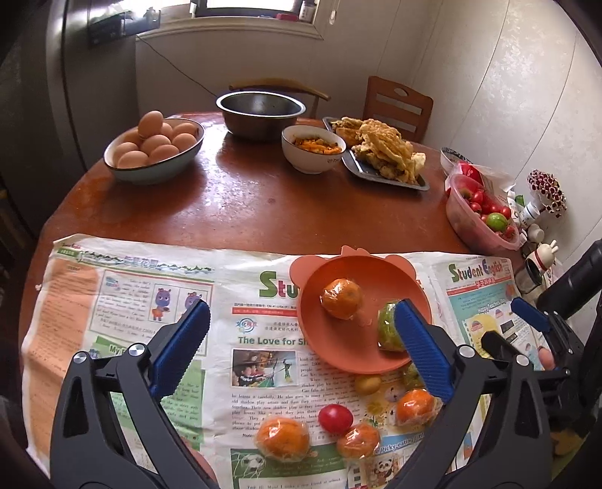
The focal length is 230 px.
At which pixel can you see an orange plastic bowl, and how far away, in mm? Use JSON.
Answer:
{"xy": [376, 354], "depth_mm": 213}

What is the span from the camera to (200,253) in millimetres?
249

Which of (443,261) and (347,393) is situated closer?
(347,393)

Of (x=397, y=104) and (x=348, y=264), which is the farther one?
(x=397, y=104)

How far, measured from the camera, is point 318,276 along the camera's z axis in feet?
0.795

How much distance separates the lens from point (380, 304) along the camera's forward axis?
25.4 cm

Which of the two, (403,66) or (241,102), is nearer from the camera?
(241,102)

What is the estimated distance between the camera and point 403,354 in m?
0.203

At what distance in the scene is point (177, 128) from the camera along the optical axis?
336mm

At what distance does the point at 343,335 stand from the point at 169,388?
0.624 feet

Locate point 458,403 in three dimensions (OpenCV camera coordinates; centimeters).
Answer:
(4.4, 4.5, 4.1)

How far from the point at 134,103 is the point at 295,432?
50.62 inches

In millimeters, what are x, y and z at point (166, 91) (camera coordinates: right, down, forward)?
(-657, -727, 821)

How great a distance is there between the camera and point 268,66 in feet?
2.942

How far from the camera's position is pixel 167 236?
25.9 cm

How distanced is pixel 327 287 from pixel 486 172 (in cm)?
50.8

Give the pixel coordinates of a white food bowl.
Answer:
[313,147]

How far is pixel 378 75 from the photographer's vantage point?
1027 millimetres

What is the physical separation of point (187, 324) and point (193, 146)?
0.302 metres

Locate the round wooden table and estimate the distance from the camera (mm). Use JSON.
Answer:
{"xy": [264, 202], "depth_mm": 331}

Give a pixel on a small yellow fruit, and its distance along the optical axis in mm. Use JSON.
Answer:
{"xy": [368, 384], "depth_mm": 175}

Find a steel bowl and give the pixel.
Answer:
(260,111)

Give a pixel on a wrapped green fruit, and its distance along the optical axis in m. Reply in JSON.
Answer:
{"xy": [387, 327], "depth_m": 0.206}
